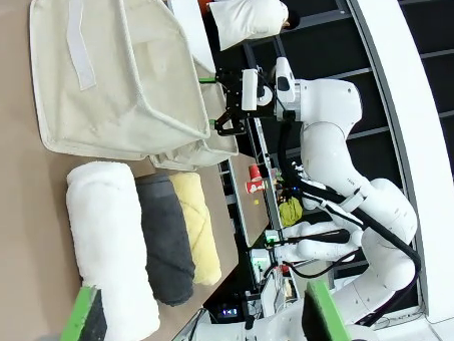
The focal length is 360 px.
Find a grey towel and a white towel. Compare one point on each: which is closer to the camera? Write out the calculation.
Grey towel: pixel (169, 267), depth: about 53.7 cm
White towel: pixel (102, 201), depth: about 38.8 cm
Compare the depths: 38.8 < 53.7
Answer: white towel
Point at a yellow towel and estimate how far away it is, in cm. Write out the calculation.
Position in the image: (186, 184)
Opposite edges: (185, 174), (209, 283)
Apparent size = sqrt((209 - 185)^2 + (283 - 174)^2) = 112 px
True size: about 21.7 cm
Distance from the camera = focal length * true size / apparent size = 360 * 21.7 / 112 = 69.8 cm
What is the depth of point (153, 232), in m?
0.54
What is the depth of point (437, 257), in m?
3.44
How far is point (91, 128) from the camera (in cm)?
39.3
